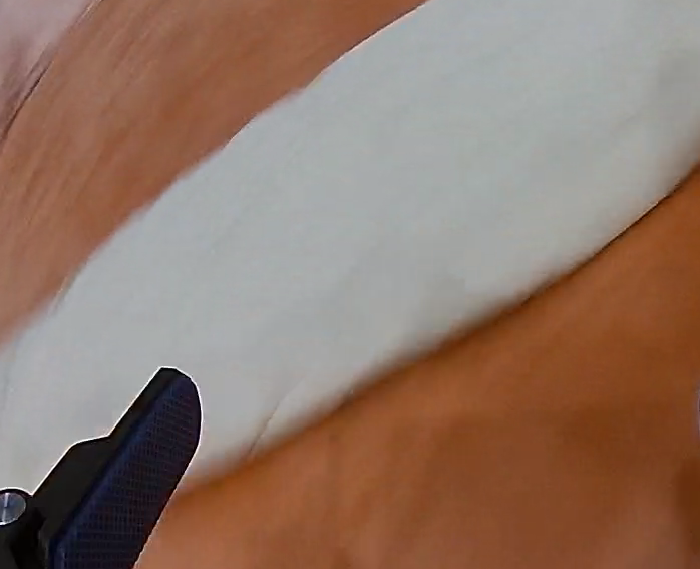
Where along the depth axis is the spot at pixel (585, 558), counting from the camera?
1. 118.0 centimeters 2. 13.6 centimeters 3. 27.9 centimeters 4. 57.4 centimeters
2
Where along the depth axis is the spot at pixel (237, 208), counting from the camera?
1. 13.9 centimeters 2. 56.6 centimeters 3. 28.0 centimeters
3
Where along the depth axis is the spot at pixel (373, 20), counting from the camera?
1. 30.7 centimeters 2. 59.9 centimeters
1
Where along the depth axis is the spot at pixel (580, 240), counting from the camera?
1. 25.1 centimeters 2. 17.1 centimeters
2
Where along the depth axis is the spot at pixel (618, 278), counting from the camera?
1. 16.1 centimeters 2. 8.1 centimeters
1
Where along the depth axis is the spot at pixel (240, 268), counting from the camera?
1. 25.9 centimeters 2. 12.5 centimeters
1
